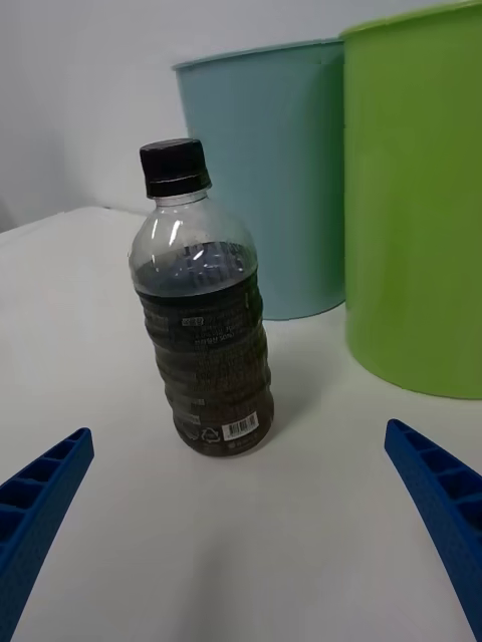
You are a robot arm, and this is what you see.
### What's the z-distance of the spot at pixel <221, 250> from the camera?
19.0 cm

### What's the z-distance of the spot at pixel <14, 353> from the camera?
39.3 cm

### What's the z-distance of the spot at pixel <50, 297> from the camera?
49.8 cm

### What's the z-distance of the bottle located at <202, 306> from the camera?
19.1 cm

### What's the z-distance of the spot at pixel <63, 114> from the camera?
77.2 cm

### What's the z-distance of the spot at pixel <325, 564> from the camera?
19.1 cm

